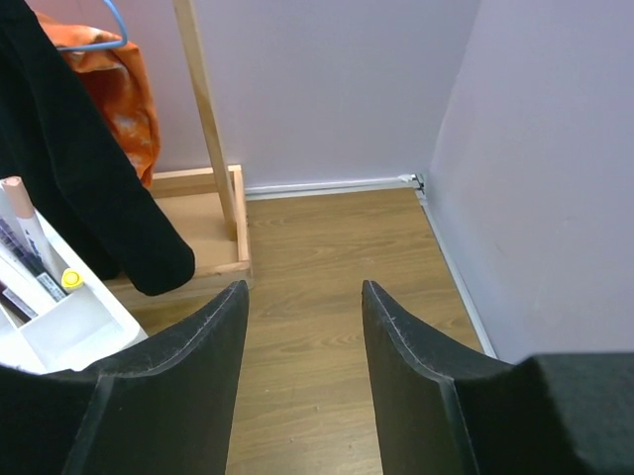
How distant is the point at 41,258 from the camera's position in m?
0.315

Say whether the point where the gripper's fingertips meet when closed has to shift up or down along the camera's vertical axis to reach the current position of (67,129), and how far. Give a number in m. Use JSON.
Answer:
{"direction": "up", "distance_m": 0.110}

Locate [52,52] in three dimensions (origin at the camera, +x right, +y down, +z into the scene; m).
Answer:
(-0.196, -0.137, 0.282)

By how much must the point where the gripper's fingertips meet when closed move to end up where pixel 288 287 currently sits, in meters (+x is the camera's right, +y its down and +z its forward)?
(-0.042, 0.055, 0.459)

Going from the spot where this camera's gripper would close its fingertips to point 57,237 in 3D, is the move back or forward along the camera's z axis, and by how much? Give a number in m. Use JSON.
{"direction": "forward", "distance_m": 0.168}

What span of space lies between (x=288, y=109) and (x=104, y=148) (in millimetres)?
353

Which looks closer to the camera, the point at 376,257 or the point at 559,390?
the point at 559,390

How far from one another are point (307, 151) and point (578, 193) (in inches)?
17.08

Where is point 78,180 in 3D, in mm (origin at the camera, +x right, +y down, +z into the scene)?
(-215, -53, 344)

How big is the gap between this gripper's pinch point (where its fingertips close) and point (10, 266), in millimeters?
276

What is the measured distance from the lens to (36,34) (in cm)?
27.1

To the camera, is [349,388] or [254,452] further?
[349,388]

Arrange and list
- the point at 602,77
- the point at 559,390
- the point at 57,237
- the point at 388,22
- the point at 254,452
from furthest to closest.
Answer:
1. the point at 388,22
2. the point at 254,452
3. the point at 602,77
4. the point at 57,237
5. the point at 559,390

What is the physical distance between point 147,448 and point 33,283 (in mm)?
313

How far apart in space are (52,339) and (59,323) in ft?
0.054

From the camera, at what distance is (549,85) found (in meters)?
0.453

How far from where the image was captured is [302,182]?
0.760 metres

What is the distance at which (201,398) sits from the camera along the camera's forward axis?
9.2cm

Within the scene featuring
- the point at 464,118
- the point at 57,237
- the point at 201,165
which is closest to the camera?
the point at 57,237

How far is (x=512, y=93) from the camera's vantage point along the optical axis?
20.38 inches

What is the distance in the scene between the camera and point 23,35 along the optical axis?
266mm

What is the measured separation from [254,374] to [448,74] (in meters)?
0.556

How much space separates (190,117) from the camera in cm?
62.6

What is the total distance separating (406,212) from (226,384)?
2.099 feet

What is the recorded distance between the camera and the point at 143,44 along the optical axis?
1.735 ft

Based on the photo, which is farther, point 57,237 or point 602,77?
point 602,77

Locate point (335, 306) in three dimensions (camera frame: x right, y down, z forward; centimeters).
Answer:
(2.4, 10.1, 58.9)
